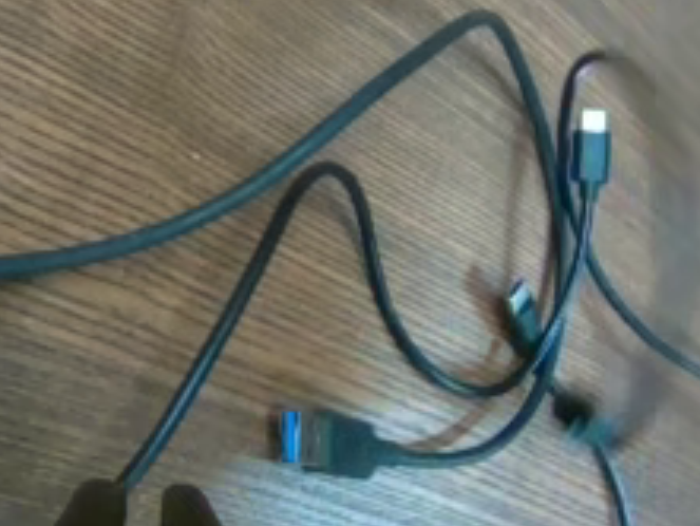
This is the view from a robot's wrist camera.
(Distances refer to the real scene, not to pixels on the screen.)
How far would I have to move to get from the point at (166, 470) to the point at (419, 400) in a straight line? Roughly is fine. Spell it out.
nine centimetres
From this vantage point, how far off is the point at (419, 400)? Roughly is fine. Spell it out.
twenty-nine centimetres
the point at (521, 52) vs the point at (166, 470), which is further away
the point at (521, 52)
Report the point-to-point distance between the point at (258, 248) and the point at (521, 52). Roughly is fine. Spell it out.
twelve centimetres
I need to know: is the point at (258, 248) over 48 centimetres from the camera?
no
For this image, determine the depth of the point at (283, 128). Roughly is fine. Spell it out.
twenty-five centimetres
Judging from the image, how far is the point at (191, 394) from the point at (283, 128)? Roughly is fine. Spell it out.
seven centimetres
